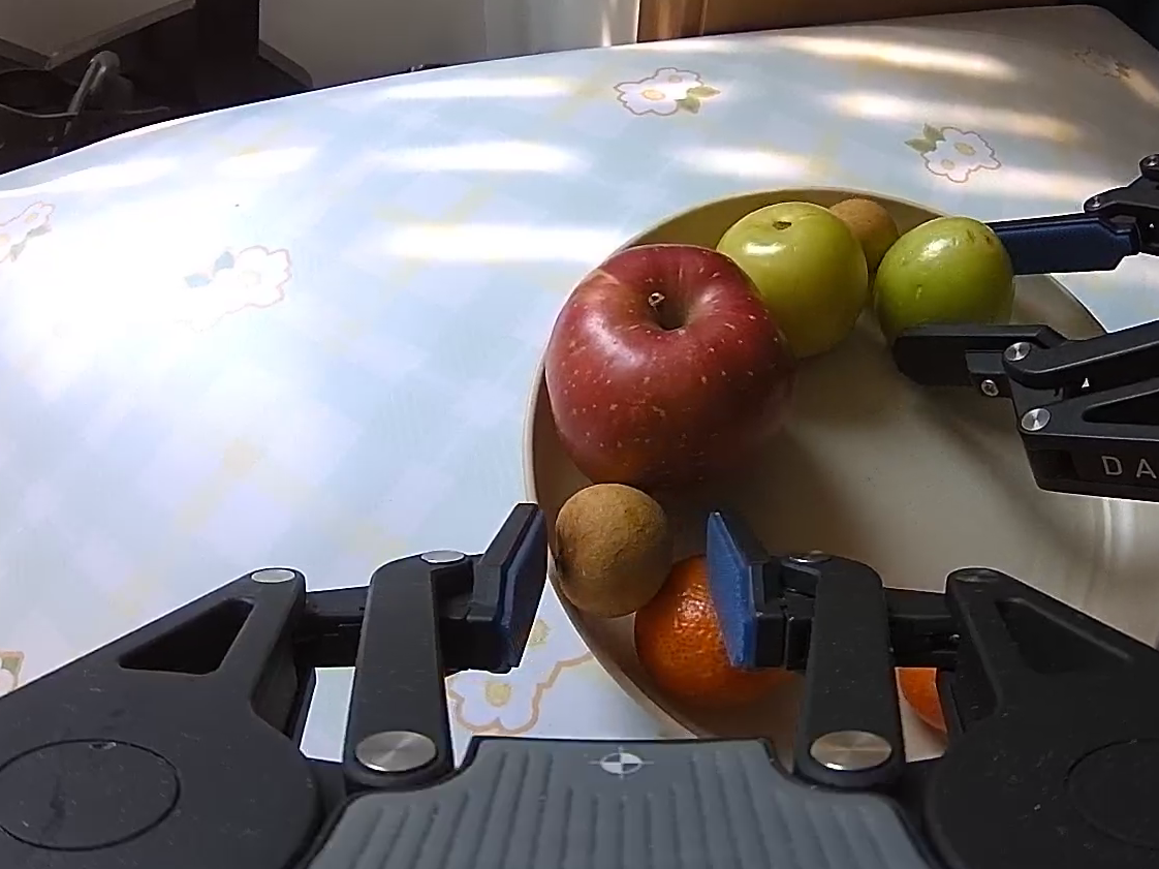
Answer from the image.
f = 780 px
<question>Hey, the place where the brown fruit at (612,548) is: how would the green fruit at (944,269) have to move to get there, in the camera's left/right, up/down and forward/back?
1) 96 millimeters to the left, 61 millimeters up, 65 millimeters back 2) 96 millimeters to the right, 61 millimeters up, 65 millimeters back 3) 96 millimeters to the left, 61 millimeters down, 65 millimeters back 4) 96 millimeters to the right, 61 millimeters down, 65 millimeters back</question>
<answer>3</answer>
<question>camera-relative depth of the brown fruit at (612,548) versus the cream plate at (904,478): closer or farther?
1) farther 2) closer</question>
<answer>2</answer>
<question>Quick check: is the red apple more than 100 millimeters wide?
1) Yes 2) No</question>
<answer>2</answer>
<question>Compared with the red apple, which side is the cream plate at (904,478) on in the image, left or right?
1) right 2) left</question>
<answer>1</answer>
<question>relative to the green fruit at (944,269), is the cream plate at (904,478) down or up in the photo
1) up 2) down</question>
<answer>2</answer>
